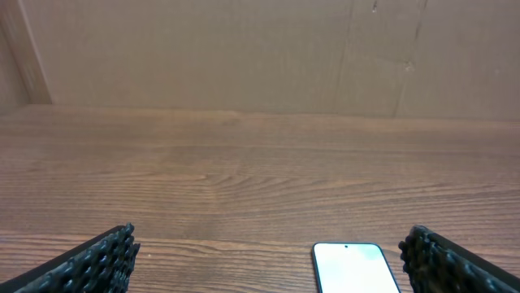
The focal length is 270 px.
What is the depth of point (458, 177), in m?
0.420
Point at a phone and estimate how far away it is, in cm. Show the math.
Pixel: (351, 264)
Endpoints: (314, 267), (388, 267)
Span in pixels = 388 - 314 = 74 px
True span ≈ 7.7 cm
Distance = focal length · true span / span in pixels = 270 · 7.7 / 74 = 28.1 cm
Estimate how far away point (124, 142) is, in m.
0.485
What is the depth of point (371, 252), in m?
0.286
